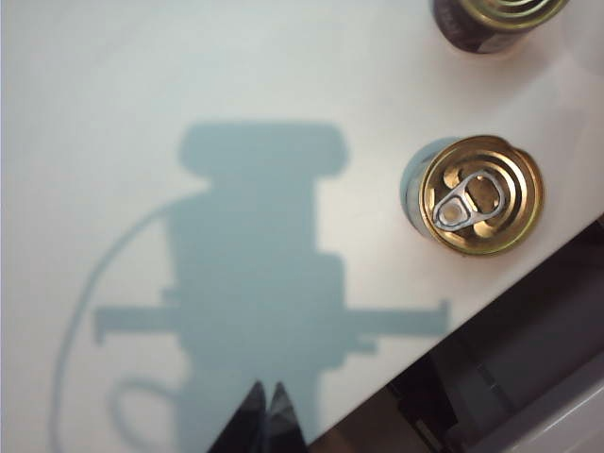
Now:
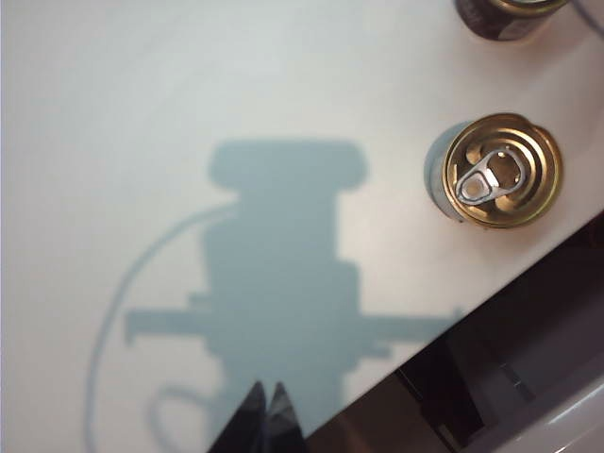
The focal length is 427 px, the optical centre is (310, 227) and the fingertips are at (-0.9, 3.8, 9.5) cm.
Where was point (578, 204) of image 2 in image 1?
[555, 227]
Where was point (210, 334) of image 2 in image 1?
[183, 330]
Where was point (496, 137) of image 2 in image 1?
[475, 160]
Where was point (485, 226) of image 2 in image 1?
[463, 252]
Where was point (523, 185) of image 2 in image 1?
[502, 210]
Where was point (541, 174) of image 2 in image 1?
[521, 198]
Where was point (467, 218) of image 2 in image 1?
[444, 244]
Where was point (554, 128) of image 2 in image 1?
[534, 151]
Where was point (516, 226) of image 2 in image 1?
[494, 253]
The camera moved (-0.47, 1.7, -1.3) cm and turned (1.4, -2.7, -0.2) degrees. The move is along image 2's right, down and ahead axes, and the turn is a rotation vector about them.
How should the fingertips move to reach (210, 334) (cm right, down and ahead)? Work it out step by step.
In image 1: (183, 330)
Lens distortion: small
Corrected for the turn = (183, 330) rotated by (-1.4, 2.7, 0.2) degrees = (204, 339)
Shift in x = 204 − 210 = -6 px, too small to triangulate
Depth by eye ≈ 25.6 cm
Right of the camera = (x − centre x) × depth / focal length = (210 − 310) × 25.6 / 427 = -6.0 cm
Down from the camera = (y − centre y) × depth / focal length = (334 − 227) × 25.6 / 427 = 6.4 cm
Offset = (right, down, depth) − fingertips = (-6.0, 6.4, 25.6) − (-0.9, 3.8, 9.5) = (-5.1, 2.6, 16.1) cm
Between the fingers? no
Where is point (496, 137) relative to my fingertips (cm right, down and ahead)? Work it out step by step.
In image 1: (475, 160)
Lens distortion: small
Corrected for the turn = (475, 160) rotated by (-1.4, 2.7, 0.2) degrees = (498, 170)
Shift in y = 170 − 137 = 33 px
Pixels from centre = 170 − 227 = -57 px
Depth = (focal length × move down − pixels from centre × move ahead) / shift = (427 × 1.7 − (-57) × (-1.3)) / 33 = (725.9 − 74.1) / 33 = 651.8 / 33 = 19.8 cm
Right of the camera = (x − centre x) × depth / focal length = (496 − 310) × 19.8 / 427 = 8.6 cm
Down from the camera = (y − centre y) × depth / focal length = (137 − 227) × 19.8 / 427 = -4.2 cm
Offset = (right, down, depth) − fingertips = (8.6, -4.2, 19.8) − (-0.9, 3.8, 9.5) = (9.5, -8.0, 10.3) cm
Between the fingers? no
